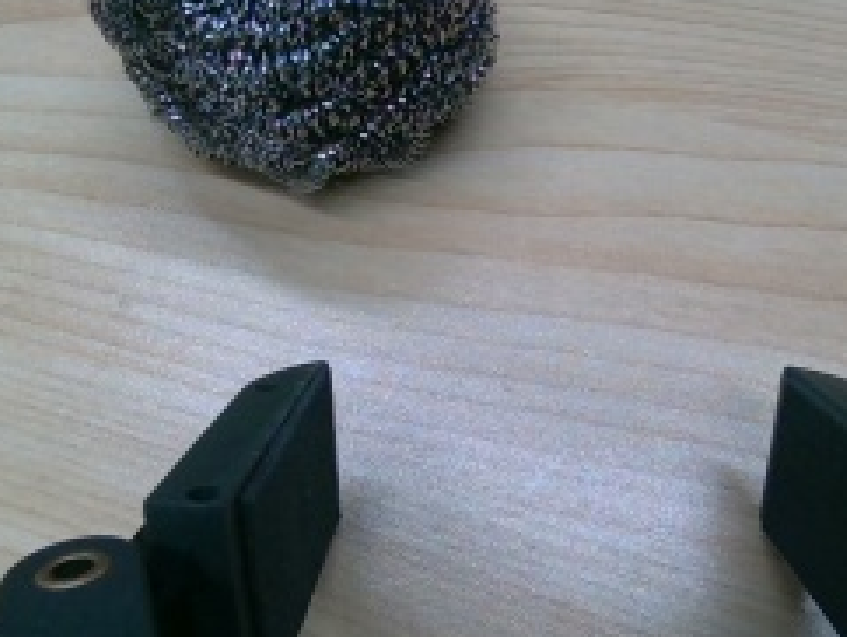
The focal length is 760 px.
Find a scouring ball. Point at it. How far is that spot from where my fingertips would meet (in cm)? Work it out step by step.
Where the fingertips would meet: at (552, 439), depth ≈ 11.2 cm
Scouring ball: at (306, 71), depth ≈ 11.2 cm
Ahead = object depth − fingertip depth = 11.2 − 11.2 = 0.0 cm
Right of the fingertips ≈ -3.6 cm
Down from the fingertips ≈ -5.4 cm
Total distance = √(ahead² + right² + down²) = √(0.0² + (-3.6)² + (-5.4)²) = 6.5 cm
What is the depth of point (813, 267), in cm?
13.1
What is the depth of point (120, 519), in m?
0.109
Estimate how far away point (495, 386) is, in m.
0.119
